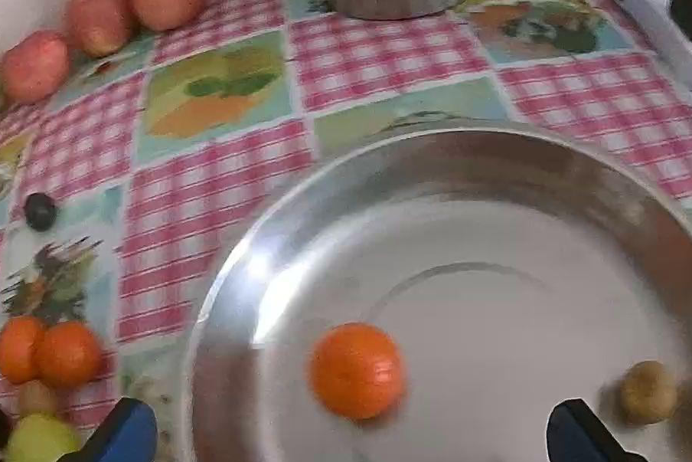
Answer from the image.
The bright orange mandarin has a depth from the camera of 0.166 meters.
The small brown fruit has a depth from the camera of 0.148 meters.
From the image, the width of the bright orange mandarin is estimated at 0.036 meters.
